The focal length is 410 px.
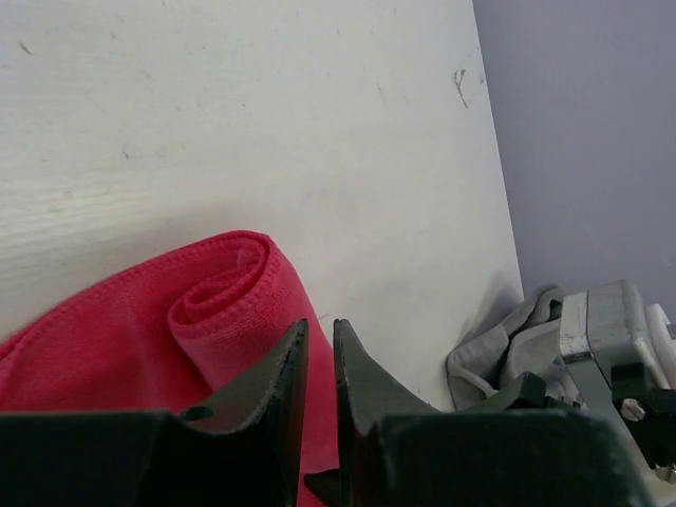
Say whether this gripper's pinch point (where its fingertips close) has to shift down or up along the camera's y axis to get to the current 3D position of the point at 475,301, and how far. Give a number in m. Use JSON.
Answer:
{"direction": "down", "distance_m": 0.027}

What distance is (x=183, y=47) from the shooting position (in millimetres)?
222

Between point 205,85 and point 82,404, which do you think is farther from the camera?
point 205,85

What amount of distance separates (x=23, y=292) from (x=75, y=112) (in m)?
0.08

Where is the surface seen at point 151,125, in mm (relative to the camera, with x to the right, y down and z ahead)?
(-97, -66, 206)

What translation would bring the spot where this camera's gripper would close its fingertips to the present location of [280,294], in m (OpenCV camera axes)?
(-0.016, -0.010, 0.009)

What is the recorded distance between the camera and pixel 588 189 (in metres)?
0.56

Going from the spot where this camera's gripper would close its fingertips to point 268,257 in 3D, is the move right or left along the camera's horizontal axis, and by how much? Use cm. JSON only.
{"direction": "left", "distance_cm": 2.2}

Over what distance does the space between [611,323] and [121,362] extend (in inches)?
7.44

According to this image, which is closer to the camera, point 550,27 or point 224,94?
point 224,94

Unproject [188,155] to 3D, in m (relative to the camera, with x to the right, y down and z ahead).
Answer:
(-0.084, -0.054, 0.220)

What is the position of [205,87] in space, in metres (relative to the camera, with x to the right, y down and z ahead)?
(-0.079, -0.096, 0.231)

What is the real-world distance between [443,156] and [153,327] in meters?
0.35

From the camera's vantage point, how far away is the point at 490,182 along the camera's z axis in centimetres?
53.8

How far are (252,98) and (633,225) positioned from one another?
52.6cm

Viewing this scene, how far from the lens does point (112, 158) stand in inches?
7.51

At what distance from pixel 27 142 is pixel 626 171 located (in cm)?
61.5

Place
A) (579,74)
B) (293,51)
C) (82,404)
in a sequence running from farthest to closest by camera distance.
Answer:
(579,74), (293,51), (82,404)

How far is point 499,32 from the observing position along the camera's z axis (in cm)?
57.3

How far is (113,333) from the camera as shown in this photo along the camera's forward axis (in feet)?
0.58

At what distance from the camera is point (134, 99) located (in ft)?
0.66

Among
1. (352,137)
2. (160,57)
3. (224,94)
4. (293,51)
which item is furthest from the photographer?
(352,137)

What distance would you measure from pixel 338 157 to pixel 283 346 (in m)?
0.22

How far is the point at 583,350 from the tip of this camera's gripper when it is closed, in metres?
0.09

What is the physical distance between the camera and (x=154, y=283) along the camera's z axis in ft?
0.60

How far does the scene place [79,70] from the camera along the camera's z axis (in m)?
0.18

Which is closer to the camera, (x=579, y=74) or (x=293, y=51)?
(x=293, y=51)
